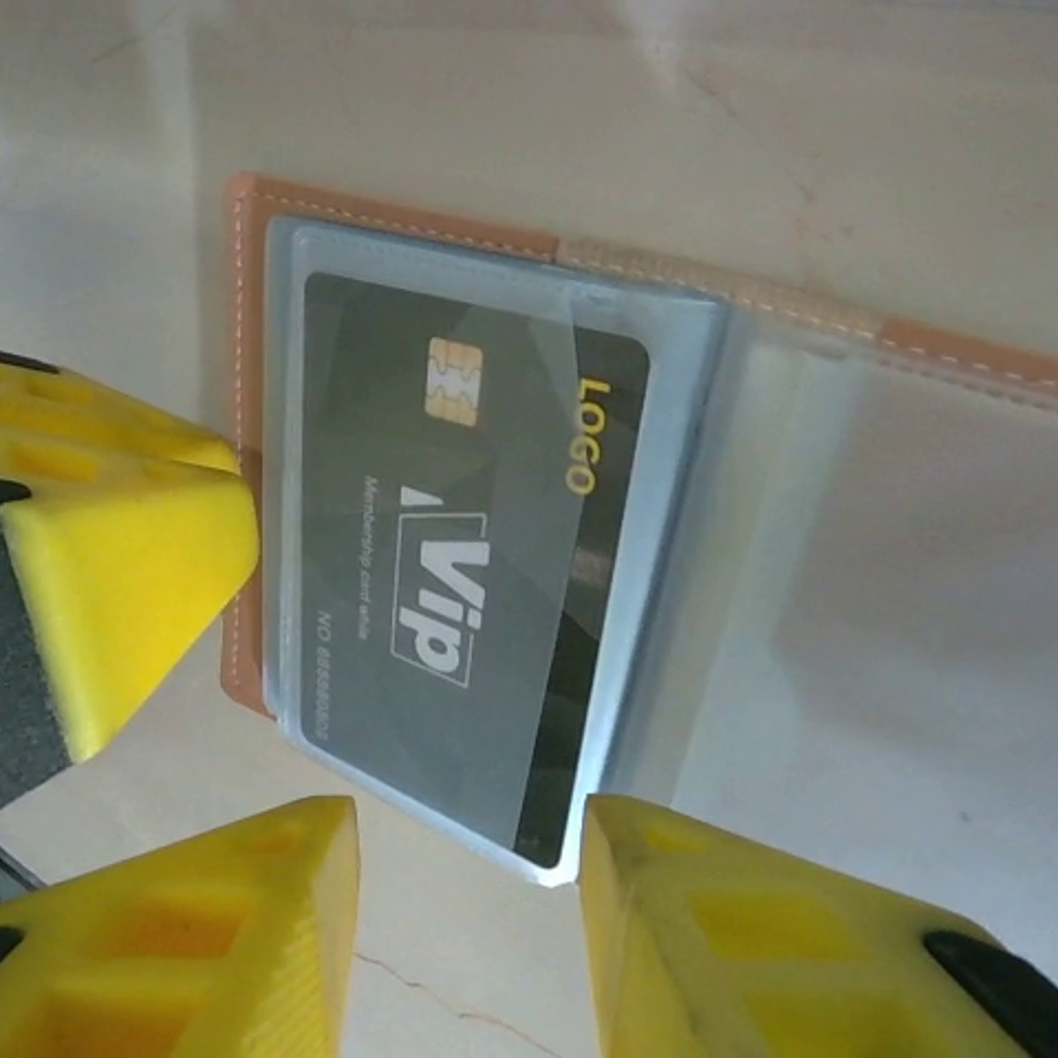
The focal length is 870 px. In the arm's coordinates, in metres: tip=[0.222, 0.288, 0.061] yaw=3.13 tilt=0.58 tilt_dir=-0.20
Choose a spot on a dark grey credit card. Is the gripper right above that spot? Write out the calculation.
Dark grey credit card: pixel (463, 574)
Going straight down, the gripper lands at: (599, 700)
Offset right in the image ~ -0.022 m
Offset up in the image ~ 0.014 m
Image right, in the arm's axes = (cos(yaw), sin(yaw)) = (cos(3.13), sin(3.13)) = (-1.000, 0.012)
Image up, in the arm's axes = (-sin(yaw), cos(yaw)) = (-0.012, -1.000)
Move = offset right * image right + offset up * image up = -0.022 * (-1.000, 0.012) + 0.014 * (-0.012, -1.000) = (0.022, -0.014) m
New position = tip + move = (0.222, 0.288) + (0.022, -0.014) = (0.244, 0.274) m
Distance to move = sqrt(0.022**2 + (-0.014)**2) = 0.026 m
Lined up (within 0.02 m)? 0.026 >= 0.02, so no
